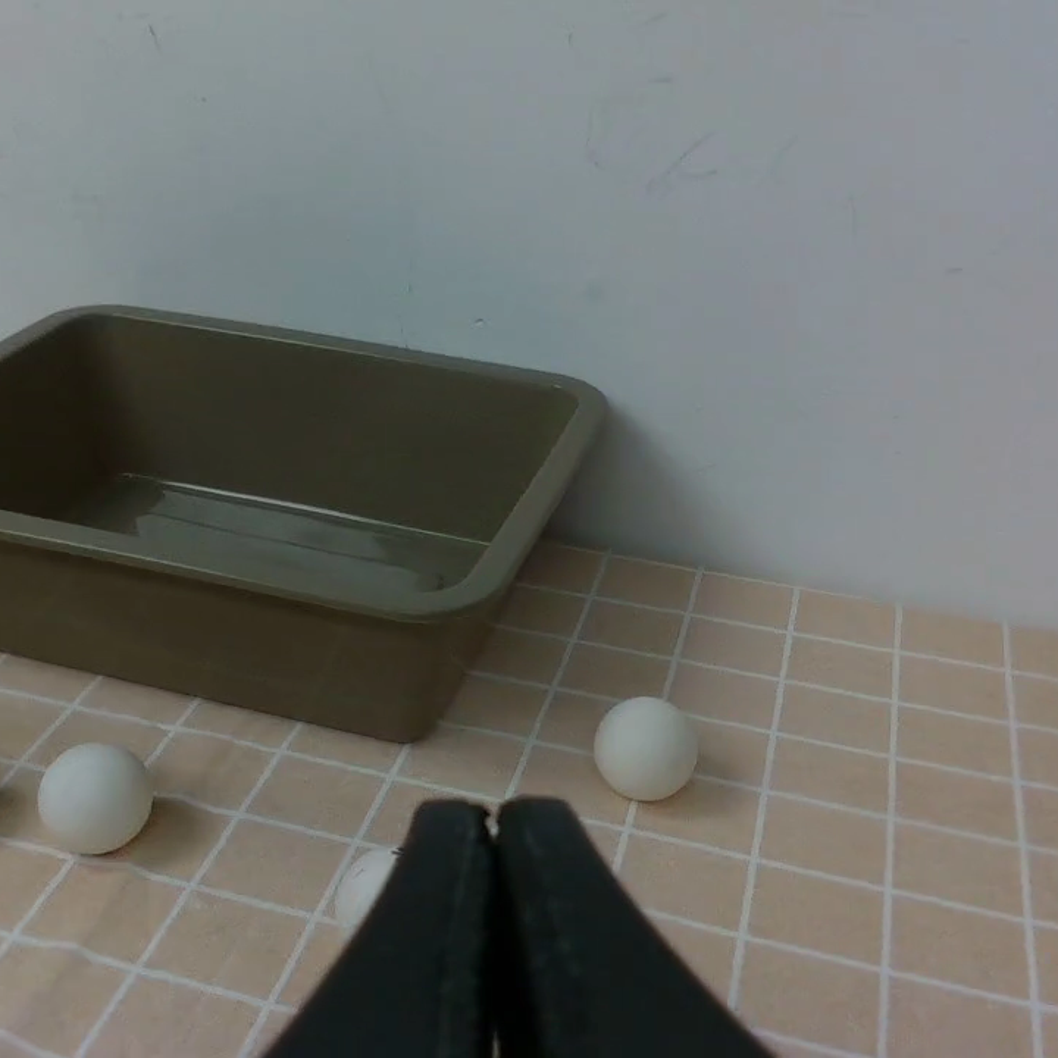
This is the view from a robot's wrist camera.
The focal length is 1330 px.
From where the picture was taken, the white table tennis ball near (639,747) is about 50.9 centimeters away.
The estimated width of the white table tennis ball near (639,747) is 3.9 centimeters.
